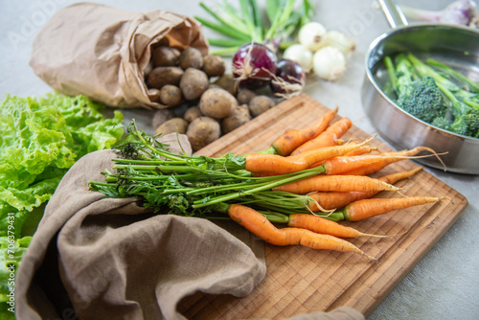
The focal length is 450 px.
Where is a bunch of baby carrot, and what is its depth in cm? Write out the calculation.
Pixel: (268, 185)
Edge pixels: (90, 182), (438, 199)
Span in pixels = sqrt((438 - 90)^2 + (199 - 182)^2) = 348 px
Real span ≈ 36.0 cm
Depth = focal length * real span / span in pixels = 450 * 36.0 / 348 = 46.6 cm
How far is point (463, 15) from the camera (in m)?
0.69
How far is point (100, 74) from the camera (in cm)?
56.1
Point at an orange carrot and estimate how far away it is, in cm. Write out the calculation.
Pixel: (286, 233)
Edge pixels: (228, 214), (370, 257)
Span in pixels = sqrt((370 - 228)^2 + (257 - 214)^2) = 148 px
Real span ≈ 14.8 cm
Depth = focal length * real span / span in pixels = 450 * 14.8 / 148 = 45.0 cm
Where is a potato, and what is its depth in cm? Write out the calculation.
Pixel: (216, 102)
Edge pixels: (199, 102), (237, 103)
Span in pixels = sqrt((237 - 199)^2 + (103 - 102)^2) = 38 px
Real span ≈ 4.7 cm
Depth = focal length * real span / span in pixels = 450 * 4.7 / 38 = 55.7 cm
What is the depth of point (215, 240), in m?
0.42
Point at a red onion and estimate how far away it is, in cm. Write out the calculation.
Pixel: (254, 65)
Edge pixels: (249, 88), (258, 43)
Span in pixels = sqrt((258 - 249)^2 + (88 - 43)^2) = 46 px
Real span ≈ 6.2 cm
Depth = focal length * real span / span in pixels = 450 * 6.2 / 46 = 60.7 cm
